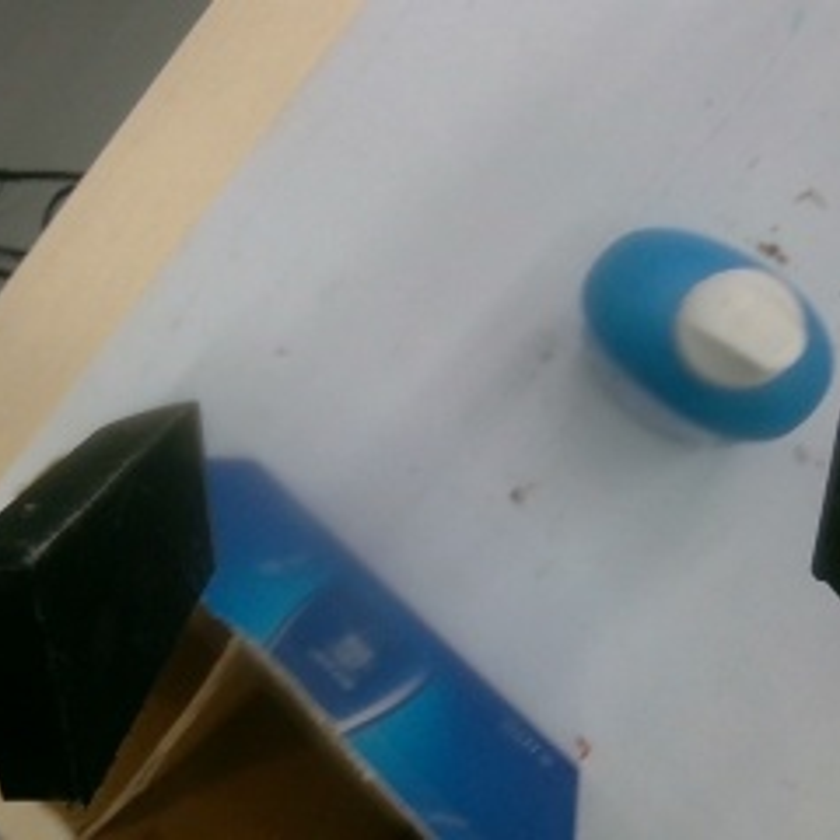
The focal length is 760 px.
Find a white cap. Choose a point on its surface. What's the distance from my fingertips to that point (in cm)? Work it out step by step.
Where the fingertips would meet: pixel (502, 471), depth ≈ 11.4 cm
White cap: pixel (740, 320), depth ≈ 19.9 cm
Ahead = object depth − fingertip depth = 19.9 − 11.4 = 8.5 cm
Right of the fingertips ≈ 6.9 cm
Down from the fingertips ≈ -3.4 cm
Straight-line distance = √(ahead² + right² + down²) = √(8.5² + 6.9² + (-3.4)²) = 11.5 cm
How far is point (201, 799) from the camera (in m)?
0.325
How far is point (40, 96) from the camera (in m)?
1.249
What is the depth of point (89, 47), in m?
1.231
